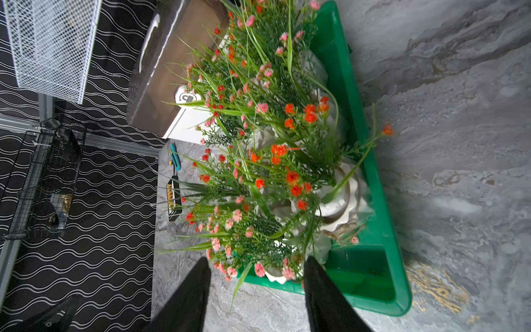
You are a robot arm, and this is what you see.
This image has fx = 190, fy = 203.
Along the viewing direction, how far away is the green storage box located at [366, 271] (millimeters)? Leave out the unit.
238

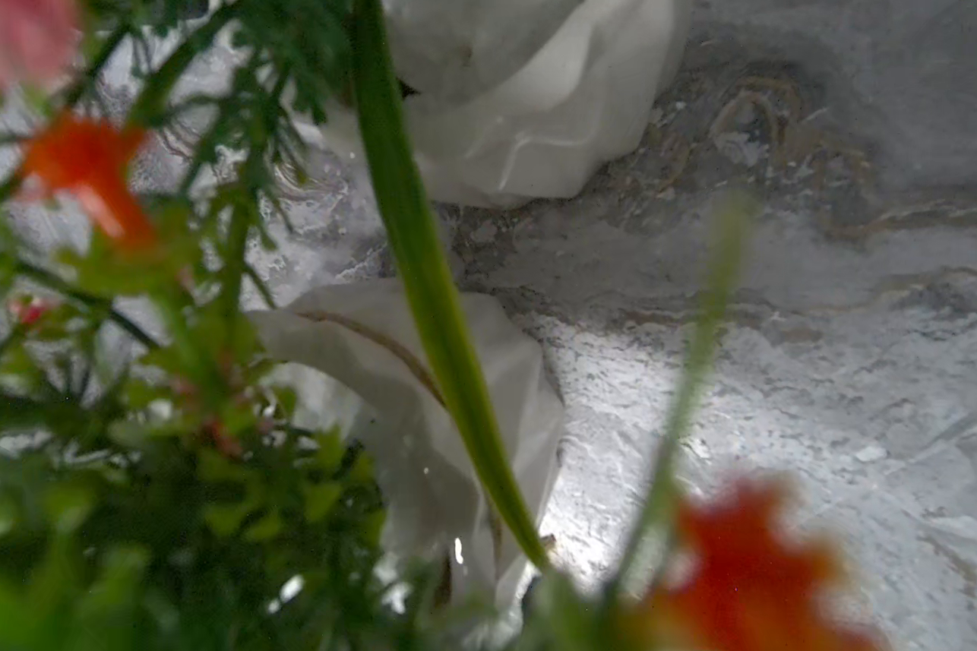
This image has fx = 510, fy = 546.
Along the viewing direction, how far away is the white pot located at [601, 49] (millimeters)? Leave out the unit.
80

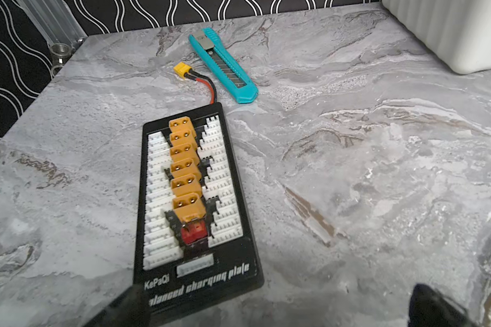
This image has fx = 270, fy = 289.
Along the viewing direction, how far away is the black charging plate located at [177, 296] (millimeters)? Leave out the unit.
139

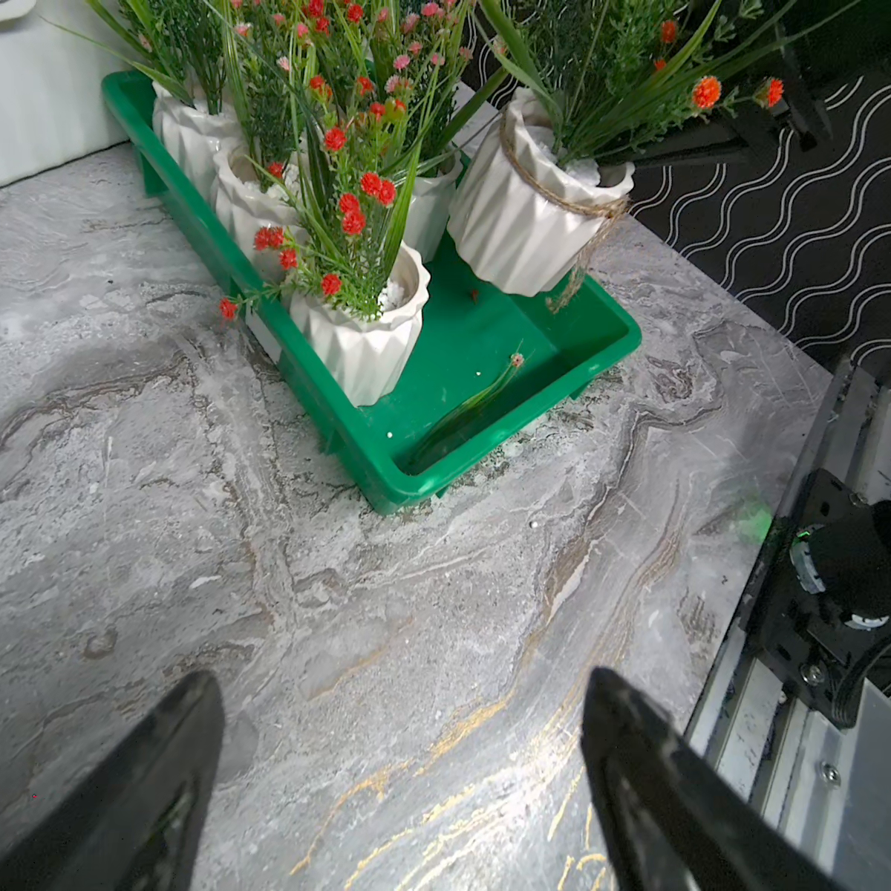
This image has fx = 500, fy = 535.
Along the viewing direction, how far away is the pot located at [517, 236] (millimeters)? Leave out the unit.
296

